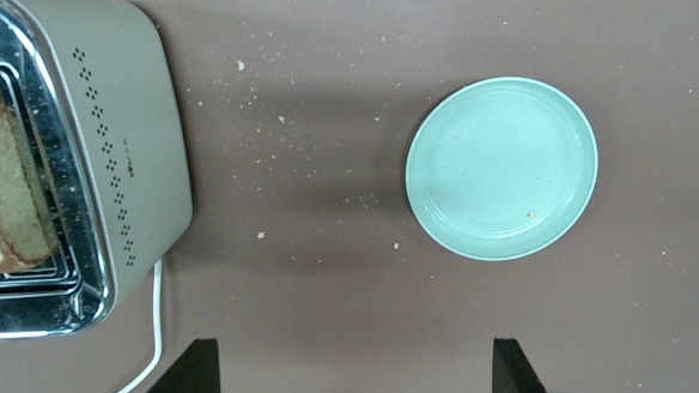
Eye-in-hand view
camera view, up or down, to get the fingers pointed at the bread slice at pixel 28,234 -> Should be up.
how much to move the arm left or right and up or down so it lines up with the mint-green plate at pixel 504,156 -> Slide 134 millimeters to the right and 51 millimeters up.
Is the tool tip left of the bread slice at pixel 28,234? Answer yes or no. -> no
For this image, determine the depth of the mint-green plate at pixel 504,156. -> Approximately 490 millimeters.
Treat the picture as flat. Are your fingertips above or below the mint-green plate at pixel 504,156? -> The fingertips appear below the mint-green plate at pixel 504,156 in the picture.
